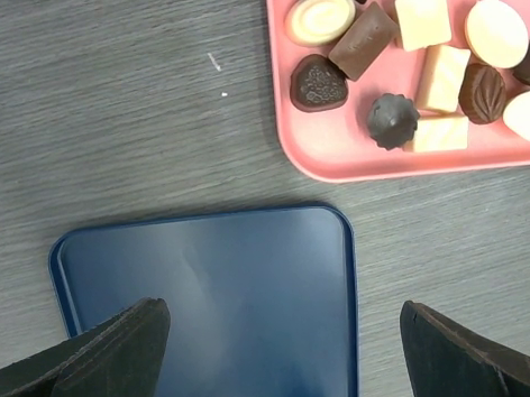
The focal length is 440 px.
Suppose the picture is reflected across a vertical line. Would the blue lid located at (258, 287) then sit to the left or right of the mid-brown chocolate block located at (375, 29)? Answer in JSON.
Answer:
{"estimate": "right"}
If a scanner read the photo column by column starting from the right, which would it reach first: the blue lid or the mid-brown chocolate block located at (375, 29)? Answer in JSON.
Answer:
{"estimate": "the mid-brown chocolate block"}
Sliding a ruler held flat across the picture from its top edge downward, which of the mid-brown chocolate block located at (375, 29) or the blue lid does the ruler reach first? Answer in JSON.
Answer:
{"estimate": "the mid-brown chocolate block"}
Sweeping a ruler's edge bottom-to-top across the picture, which object does it meet first, the mid-brown chocolate block located at (375, 29) or the blue lid? Answer in JSON.
Answer:
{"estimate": "the blue lid"}
